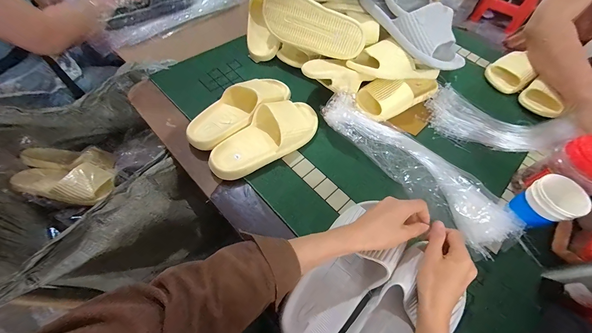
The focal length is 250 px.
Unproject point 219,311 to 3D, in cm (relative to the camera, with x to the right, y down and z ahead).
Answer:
(-9.1, 17.2, 29.6)

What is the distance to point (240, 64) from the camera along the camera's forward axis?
0.666 meters

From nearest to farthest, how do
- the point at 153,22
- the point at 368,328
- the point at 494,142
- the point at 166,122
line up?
the point at 368,328 → the point at 166,122 → the point at 494,142 → the point at 153,22

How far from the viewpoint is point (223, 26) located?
0.914 meters

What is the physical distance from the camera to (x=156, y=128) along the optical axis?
0.524 meters

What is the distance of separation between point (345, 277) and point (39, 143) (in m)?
0.850

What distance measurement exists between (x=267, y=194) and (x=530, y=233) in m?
0.519

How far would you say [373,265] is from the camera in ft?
1.295

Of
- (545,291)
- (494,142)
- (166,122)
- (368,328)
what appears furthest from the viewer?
(494,142)

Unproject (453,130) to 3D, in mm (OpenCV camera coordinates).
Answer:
(373, -85, 589)

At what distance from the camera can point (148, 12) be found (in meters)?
0.710

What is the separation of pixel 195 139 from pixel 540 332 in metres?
0.644

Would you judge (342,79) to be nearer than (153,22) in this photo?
Yes

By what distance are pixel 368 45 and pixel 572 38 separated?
0.519 metres

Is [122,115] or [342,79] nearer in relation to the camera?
[342,79]

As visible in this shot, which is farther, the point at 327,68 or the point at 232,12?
the point at 232,12

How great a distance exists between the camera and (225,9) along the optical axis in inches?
33.89

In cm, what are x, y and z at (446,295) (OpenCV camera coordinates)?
(19.4, 16.6, 32.2)

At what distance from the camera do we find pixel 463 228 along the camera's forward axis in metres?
0.432

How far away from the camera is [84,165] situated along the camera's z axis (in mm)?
633

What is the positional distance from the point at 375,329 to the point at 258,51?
2.145 feet

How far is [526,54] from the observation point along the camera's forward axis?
695 millimetres

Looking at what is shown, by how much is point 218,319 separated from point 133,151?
57.4 centimetres
